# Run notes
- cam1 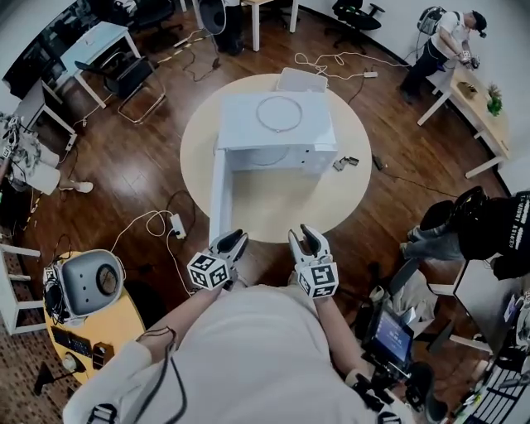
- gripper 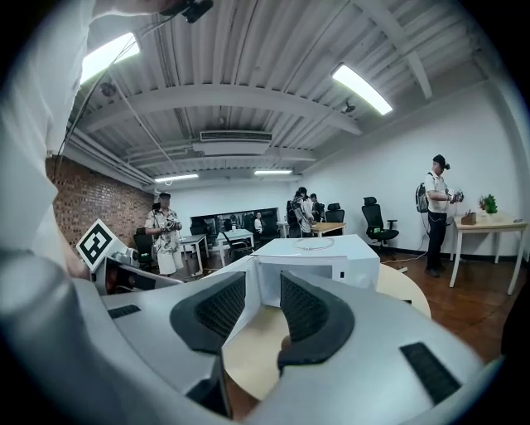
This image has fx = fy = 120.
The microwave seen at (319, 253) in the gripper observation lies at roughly 0.39 metres from the camera.
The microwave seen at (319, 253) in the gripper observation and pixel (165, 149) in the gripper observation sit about 3.10 metres from each other.
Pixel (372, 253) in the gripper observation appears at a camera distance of 0.30 metres.
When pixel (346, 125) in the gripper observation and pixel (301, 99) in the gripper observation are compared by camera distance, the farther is pixel (346, 125) in the gripper observation.
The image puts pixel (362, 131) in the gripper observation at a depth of 2.10 metres.
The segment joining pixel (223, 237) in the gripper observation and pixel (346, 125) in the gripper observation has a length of 3.53 metres.
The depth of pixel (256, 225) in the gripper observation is 3.74 metres.
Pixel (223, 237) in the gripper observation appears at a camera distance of 2.62 metres.
